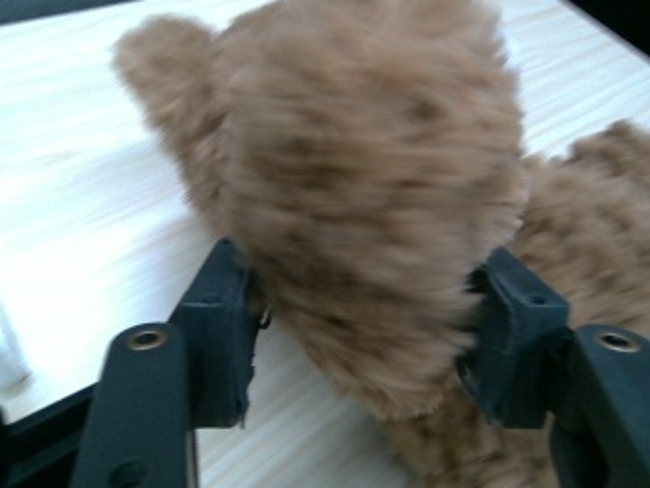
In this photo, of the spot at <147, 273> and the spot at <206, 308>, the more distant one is the spot at <147, 273>.
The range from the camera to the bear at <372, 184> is 3 inches.
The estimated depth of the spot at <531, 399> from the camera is 3 inches.
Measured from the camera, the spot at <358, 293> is 3 inches away.
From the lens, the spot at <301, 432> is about 7 inches away.
